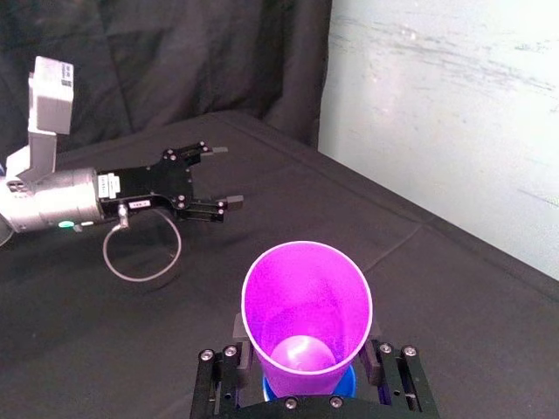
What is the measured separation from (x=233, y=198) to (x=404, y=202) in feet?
1.006

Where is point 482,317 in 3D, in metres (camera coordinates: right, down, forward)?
(0.227, 0.116, 0.388)

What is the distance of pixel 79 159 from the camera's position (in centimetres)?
68.9

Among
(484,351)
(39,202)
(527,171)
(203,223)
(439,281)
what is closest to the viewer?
(39,202)

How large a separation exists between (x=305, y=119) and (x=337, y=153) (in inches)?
8.91

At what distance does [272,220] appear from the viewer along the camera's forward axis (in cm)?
52.8

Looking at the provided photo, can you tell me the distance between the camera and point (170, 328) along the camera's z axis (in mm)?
378

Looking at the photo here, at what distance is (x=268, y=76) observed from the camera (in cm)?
87.1

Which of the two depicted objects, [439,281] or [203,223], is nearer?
[439,281]

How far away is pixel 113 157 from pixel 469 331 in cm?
67.5

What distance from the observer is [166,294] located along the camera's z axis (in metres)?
0.416

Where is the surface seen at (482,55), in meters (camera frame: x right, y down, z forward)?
(0.375, -0.300, 0.640)

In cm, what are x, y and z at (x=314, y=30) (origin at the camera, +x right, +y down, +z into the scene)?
(7.3, -42.1, 78.1)

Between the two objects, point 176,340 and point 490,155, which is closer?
point 176,340

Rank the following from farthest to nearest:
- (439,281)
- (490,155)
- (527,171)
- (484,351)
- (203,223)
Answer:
(490,155)
(527,171)
(203,223)
(439,281)
(484,351)

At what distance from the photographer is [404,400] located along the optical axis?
137mm

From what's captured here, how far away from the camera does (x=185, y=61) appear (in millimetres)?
759

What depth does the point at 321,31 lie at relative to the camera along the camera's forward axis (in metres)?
0.786

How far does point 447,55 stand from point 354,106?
0.287m

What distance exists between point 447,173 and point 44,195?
770 mm

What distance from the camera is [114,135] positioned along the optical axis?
0.767 m

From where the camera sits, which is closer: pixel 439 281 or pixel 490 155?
pixel 439 281

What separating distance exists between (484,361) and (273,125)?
76.7 cm
